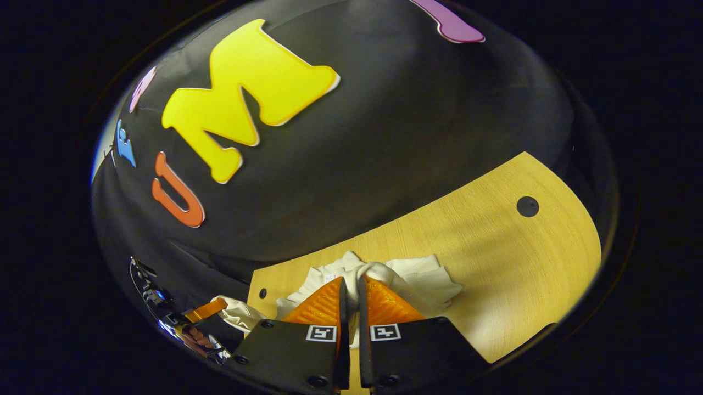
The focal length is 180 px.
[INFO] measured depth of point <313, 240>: 50 cm
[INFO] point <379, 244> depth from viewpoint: 42 cm
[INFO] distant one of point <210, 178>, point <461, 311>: point <210, 178>
